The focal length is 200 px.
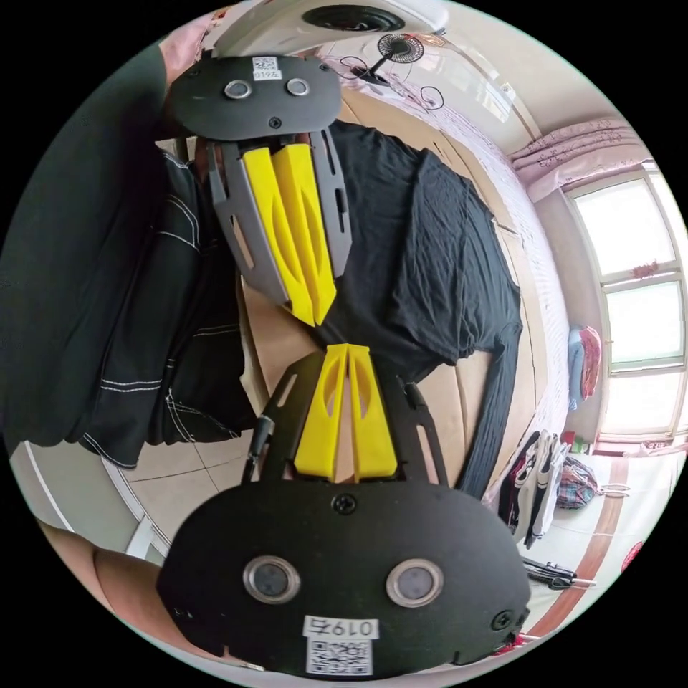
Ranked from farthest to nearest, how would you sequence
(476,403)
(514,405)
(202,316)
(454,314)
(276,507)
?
(514,405)
(476,403)
(454,314)
(202,316)
(276,507)

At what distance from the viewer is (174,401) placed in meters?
0.205

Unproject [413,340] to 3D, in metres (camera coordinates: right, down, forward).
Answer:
(0.102, -0.014, 0.290)

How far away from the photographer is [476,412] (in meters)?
0.390

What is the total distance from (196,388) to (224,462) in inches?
37.46

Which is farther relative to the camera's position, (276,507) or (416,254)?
(416,254)

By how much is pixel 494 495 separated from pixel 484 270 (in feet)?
2.618

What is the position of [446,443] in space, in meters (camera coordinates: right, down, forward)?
(0.198, 0.183, 0.340)

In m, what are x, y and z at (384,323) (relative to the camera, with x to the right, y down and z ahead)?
(0.056, -0.037, 0.281)

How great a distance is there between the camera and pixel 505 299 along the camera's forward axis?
0.508 meters

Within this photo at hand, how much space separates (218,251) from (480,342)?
0.516 m

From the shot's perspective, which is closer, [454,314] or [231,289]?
[231,289]

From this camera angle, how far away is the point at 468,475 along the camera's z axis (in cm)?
36.1

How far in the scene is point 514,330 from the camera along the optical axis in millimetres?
523

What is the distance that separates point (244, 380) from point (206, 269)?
156mm

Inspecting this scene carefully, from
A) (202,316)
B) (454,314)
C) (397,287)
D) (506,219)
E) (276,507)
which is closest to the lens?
(276,507)

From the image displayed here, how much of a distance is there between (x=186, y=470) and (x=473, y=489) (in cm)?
126.4

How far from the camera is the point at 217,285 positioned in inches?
8.98

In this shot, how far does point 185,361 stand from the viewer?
209 mm

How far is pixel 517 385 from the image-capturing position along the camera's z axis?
532 millimetres

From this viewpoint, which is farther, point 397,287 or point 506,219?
point 506,219

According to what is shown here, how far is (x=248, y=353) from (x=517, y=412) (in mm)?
809

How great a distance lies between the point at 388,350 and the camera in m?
0.285
